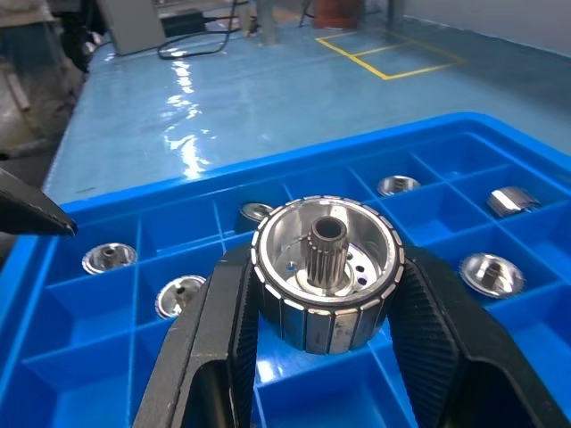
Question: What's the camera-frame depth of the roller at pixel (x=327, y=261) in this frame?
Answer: 78 mm

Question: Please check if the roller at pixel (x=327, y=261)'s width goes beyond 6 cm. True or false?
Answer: false

